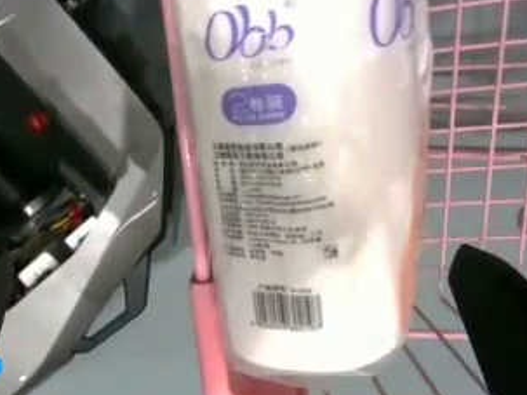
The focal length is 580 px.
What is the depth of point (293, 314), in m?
0.215
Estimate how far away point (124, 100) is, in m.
0.719
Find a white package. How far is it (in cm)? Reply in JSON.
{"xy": [300, 147], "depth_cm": 18.5}
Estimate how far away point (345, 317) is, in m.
0.213
